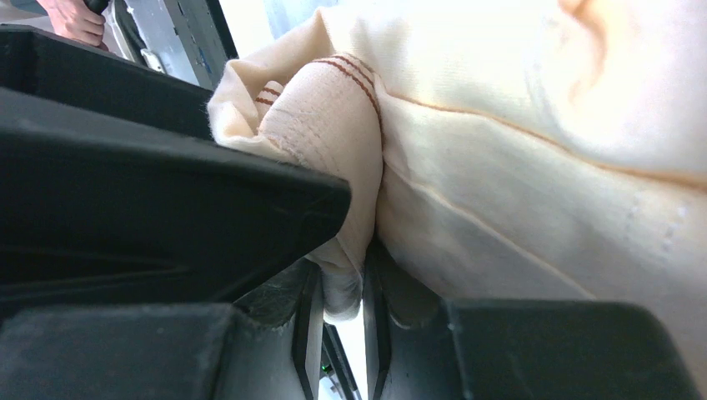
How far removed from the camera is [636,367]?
3.0cm

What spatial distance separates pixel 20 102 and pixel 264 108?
52 mm

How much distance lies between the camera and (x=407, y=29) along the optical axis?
0.270 ft

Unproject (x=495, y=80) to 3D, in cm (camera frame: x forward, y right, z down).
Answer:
(7.1, 2.9, -2.4)

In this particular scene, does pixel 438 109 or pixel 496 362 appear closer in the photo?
pixel 496 362

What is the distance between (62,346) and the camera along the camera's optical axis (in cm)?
3.1

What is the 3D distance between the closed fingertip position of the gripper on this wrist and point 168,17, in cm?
31.8

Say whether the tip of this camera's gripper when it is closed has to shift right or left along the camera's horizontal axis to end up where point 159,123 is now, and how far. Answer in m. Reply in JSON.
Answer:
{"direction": "left", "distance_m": 0.072}

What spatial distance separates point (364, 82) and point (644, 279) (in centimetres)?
7.1

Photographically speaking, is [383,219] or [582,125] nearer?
[582,125]

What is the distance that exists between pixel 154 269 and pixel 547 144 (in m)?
0.078

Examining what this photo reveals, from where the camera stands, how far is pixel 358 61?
0.095 metres

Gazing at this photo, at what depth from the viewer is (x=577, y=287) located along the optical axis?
0.077 m

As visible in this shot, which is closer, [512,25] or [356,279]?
[512,25]

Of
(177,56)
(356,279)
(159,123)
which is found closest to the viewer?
(356,279)

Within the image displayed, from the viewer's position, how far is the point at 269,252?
77 mm

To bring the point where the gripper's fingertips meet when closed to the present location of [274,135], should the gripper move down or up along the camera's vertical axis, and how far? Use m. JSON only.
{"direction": "up", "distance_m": 0.033}

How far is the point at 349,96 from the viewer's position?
8.7 centimetres

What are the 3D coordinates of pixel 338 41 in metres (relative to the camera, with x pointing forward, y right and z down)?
(0.102, -0.003, -0.045)

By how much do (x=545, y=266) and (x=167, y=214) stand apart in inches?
3.16

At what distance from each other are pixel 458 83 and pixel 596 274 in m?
0.048

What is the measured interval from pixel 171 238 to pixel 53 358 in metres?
0.036

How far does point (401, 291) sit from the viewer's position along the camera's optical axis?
0.285 feet

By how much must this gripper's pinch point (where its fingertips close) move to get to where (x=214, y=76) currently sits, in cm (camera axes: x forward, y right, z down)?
(14.1, -10.7, -11.8)

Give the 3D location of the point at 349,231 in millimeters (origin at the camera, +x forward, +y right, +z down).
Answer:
(100, 0, 9)

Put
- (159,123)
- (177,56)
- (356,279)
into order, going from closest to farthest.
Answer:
(356,279), (159,123), (177,56)

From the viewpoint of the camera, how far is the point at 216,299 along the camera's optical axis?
76 mm
